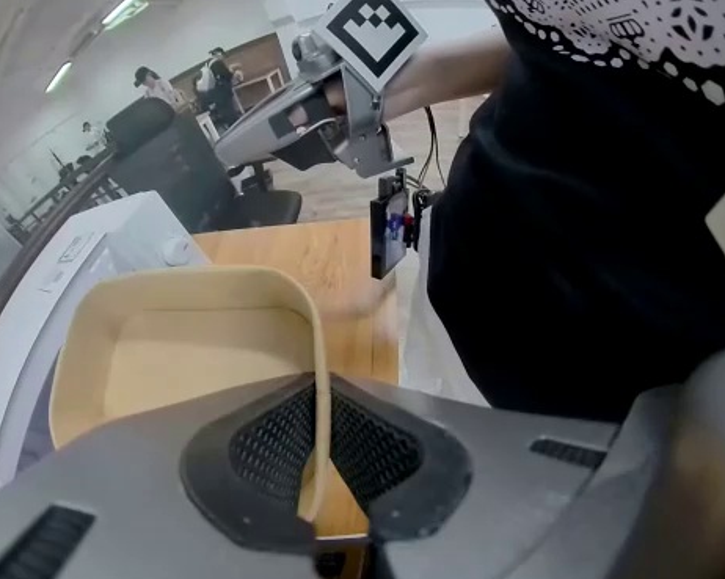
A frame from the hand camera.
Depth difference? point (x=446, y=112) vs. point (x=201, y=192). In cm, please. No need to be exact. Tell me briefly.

With point (x=201, y=192) set to zero depth, point (x=446, y=112) sits at 128 cm.

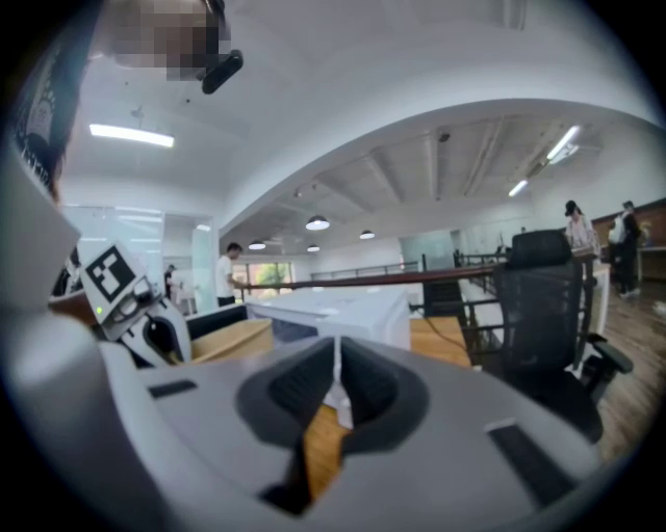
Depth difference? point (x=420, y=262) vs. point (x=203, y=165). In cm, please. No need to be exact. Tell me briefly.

With point (x=203, y=165) set to zero depth, point (x=420, y=262) sits at 279 cm.

